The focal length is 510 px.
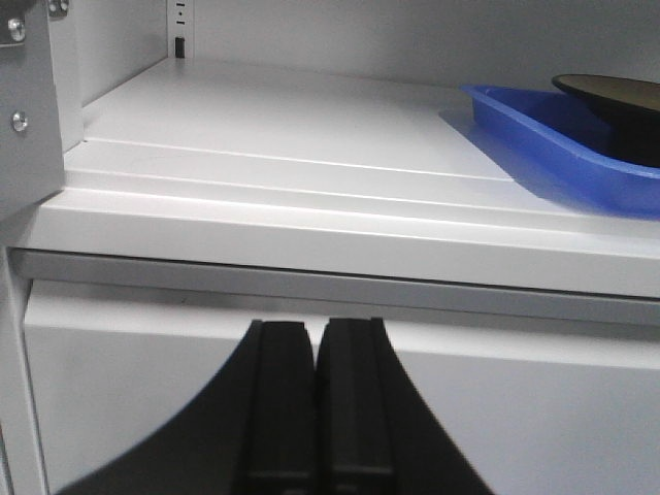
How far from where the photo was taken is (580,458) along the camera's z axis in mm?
307

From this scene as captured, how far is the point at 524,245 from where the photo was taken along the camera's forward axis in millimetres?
258

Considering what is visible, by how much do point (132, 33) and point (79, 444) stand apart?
0.352 m

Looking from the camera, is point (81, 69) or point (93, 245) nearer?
point (93, 245)

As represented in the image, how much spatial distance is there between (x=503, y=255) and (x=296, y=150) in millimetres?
152

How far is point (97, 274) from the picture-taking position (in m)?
0.248

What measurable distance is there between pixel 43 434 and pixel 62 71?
0.192 m

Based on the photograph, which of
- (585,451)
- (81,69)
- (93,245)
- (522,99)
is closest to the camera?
(93,245)

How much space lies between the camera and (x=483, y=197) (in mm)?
298

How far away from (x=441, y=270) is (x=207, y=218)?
0.118 metres

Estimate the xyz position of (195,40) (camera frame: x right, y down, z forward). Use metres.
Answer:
(-0.146, -0.223, 0.625)

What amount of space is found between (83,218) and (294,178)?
11.3cm

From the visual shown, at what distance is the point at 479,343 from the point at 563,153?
0.126 m

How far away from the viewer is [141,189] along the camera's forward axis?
0.261 meters

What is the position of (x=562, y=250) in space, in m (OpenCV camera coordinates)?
(0.123, 0.012, 0.259)

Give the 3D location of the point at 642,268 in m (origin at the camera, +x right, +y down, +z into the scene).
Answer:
(0.167, 0.022, 0.266)

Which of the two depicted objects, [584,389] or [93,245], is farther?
[584,389]

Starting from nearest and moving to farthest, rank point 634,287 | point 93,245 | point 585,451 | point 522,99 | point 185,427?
point 185,427, point 93,245, point 634,287, point 585,451, point 522,99

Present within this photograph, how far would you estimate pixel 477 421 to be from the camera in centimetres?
29.1

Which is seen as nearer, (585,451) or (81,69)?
(585,451)

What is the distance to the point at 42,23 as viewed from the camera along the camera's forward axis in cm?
21.1

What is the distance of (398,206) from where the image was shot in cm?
27.6

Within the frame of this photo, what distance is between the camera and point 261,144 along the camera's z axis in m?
0.347
